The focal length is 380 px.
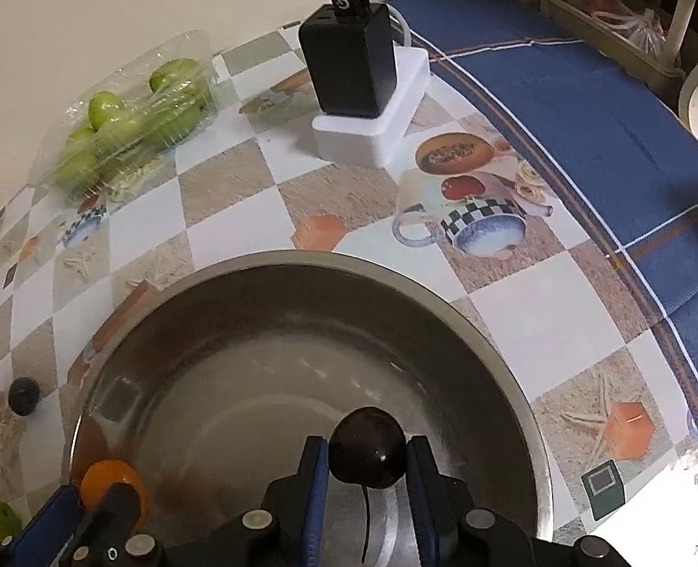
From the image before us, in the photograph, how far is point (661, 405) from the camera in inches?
5.53

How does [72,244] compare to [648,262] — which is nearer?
[648,262]

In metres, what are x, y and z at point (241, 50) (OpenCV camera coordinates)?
(-0.118, -0.261, 0.355)

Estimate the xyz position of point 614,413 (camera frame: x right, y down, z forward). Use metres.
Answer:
(0.129, 0.058, 0.145)

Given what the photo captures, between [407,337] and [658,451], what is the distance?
144mm

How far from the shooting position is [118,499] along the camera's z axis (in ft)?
0.37

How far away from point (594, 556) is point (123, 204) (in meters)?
0.34

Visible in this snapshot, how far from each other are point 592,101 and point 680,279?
169mm

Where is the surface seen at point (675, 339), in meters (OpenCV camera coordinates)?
(0.182, 0.022, 0.154)

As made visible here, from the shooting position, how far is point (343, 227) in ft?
0.71

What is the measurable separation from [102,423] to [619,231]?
1.041 ft

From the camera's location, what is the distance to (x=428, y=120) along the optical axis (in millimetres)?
252

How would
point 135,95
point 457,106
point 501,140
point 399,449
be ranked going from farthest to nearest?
point 135,95 > point 457,106 > point 501,140 > point 399,449

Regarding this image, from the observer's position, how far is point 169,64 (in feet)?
0.99

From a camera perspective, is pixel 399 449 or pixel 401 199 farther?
pixel 401 199

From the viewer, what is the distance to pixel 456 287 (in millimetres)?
189

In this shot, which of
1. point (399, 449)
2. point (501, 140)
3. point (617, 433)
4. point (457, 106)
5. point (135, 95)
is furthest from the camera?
point (135, 95)

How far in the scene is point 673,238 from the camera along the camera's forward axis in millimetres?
182

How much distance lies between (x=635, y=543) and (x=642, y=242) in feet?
0.56

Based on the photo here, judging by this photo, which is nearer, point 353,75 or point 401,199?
point 353,75

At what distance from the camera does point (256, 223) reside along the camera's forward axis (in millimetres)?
230

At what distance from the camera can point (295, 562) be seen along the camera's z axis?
0.198ft

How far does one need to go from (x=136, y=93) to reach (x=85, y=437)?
0.33 metres
